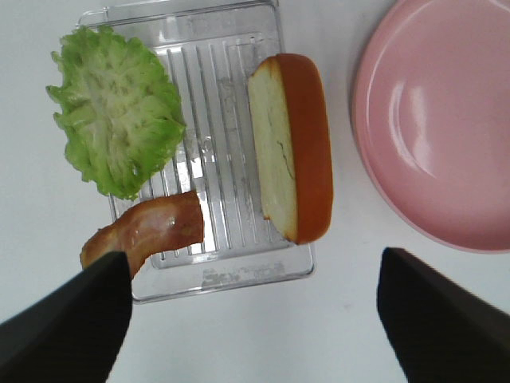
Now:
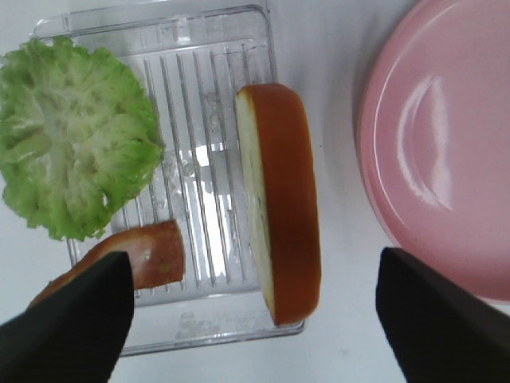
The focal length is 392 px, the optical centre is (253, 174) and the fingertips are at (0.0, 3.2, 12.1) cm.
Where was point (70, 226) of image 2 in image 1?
[112, 185]
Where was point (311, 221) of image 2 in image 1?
[327, 160]
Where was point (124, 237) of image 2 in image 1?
[151, 204]
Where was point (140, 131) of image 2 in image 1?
[165, 111]
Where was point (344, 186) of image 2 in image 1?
[342, 162]
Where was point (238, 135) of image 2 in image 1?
[250, 113]
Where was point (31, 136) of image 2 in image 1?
[82, 106]
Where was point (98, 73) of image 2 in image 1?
[131, 59]
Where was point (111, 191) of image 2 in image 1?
[140, 163]
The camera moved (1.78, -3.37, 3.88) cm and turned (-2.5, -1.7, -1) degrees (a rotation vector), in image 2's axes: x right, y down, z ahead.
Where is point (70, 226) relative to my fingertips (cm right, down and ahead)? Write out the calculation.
In image 1: (112, 185)
Lens distortion: small
Without the rotation = (112, 185) rotated by (2.5, 1.7, 1) degrees = (125, 166)
Parallax in y = 166 - 226 = -60 px
Pixels from centre = 166 - 174 = -8 px
Depth = (focal length * move down - pixels from centre * move ahead) / parallax = (392 * (-3.37) - (-8) * 3.88) / (-60) = (-1321.04 - (-31.04)) / (-60) = -1290 / (-60) = 21.5 cm
Right of the camera = (x - centre x) * depth / focal length = (70 - 253) * 21.5 / 392 = -10.0 cm
Down from the camera = (y - centre y) * depth / focal length = (226 - 174) * 21.5 / 392 = 2.9 cm
Offset = (right, down, depth) - fingertips = (-10.0, 2.9, 21.5) - (0.0, 3.2, 12.1) = (-10.0, -0.3, 9.4) cm
Would the fingertips close on that exact spot? no
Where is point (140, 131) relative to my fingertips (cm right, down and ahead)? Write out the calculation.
In image 1: (165, 111)
Lens distortion: small
Without the rotation = (165, 111) rotated by (2.5, 1.7, 1) degrees = (178, 92)
Parallax in y = 92 - 131 = -39 px
Pixels from centre = 92 - 174 = -82 px
Depth = (focal length * move down - pixels from centre * move ahead) / parallax = (392 * (-3.37) - (-82) * 3.88) / (-39) = (-1321.04 - (-318.16)) / (-39) = -1002.88 / (-39) = 25.7 cm
Right of the camera = (x - centre x) * depth / focal length = (140 - 253) * 25.7 / 392 = -7.4 cm
Down from the camera = (y - centre y) * depth / focal length = (131 - 174) * 25.7 / 392 = -2.8 cm
Offset = (right, down, depth) - fingertips = (-7.4, -2.8, 25.7) - (0.0, 3.2, 12.1) = (-7.4, -6.0, 13.6) cm
Would the fingertips close on that exact spot? no
